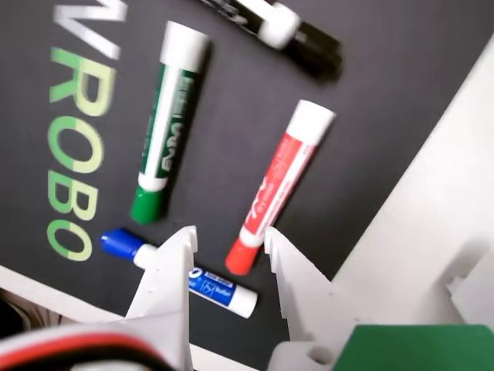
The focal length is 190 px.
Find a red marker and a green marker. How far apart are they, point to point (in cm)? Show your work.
Red marker: at (311, 120), depth ≈ 10.5 cm
Green marker: at (184, 44), depth ≈ 10.3 cm
Gap in the image plane ≈ 8.1 cm
Depth gap = 10.5 − 10.3 = 0.2 cm
Straight-line distance = √(gap in the image plane² + depth gap²) = √(8.1² + 0.2²) = 8.1 cm
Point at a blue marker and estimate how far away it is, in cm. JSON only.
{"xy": [228, 295], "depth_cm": 16.1}
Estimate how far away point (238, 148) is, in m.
0.130
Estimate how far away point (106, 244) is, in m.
0.162
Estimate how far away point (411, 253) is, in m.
0.135
